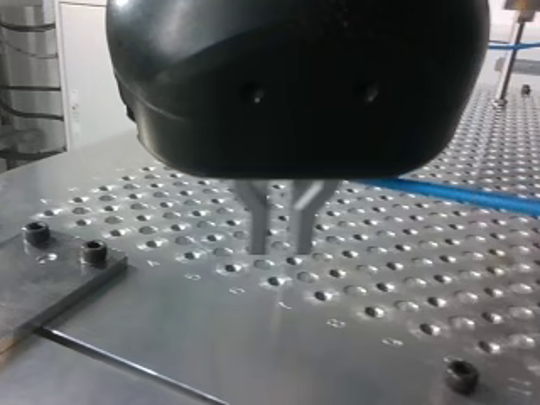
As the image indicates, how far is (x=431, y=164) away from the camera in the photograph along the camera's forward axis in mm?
370

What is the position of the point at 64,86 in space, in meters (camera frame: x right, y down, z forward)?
(-0.656, -0.370, 1.625)

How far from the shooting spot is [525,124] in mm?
517

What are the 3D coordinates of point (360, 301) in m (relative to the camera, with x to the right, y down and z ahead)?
(0.035, 0.038, 0.200)

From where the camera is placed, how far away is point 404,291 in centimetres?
21.0

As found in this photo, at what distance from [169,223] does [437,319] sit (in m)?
0.128

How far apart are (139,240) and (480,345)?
144mm

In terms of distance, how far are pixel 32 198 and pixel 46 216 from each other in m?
0.025

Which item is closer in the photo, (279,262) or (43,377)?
(43,377)

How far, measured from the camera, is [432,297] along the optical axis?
0.208 m

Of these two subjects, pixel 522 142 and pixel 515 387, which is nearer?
pixel 515 387

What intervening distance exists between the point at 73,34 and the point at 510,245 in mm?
1563

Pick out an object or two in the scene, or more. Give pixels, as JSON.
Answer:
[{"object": "cable", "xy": [486, 201]}]

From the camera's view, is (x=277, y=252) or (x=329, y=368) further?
(x=277, y=252)

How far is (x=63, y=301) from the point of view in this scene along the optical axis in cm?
17.6

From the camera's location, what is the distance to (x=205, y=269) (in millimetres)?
211

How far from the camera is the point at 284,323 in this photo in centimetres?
18.2

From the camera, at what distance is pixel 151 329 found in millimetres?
171
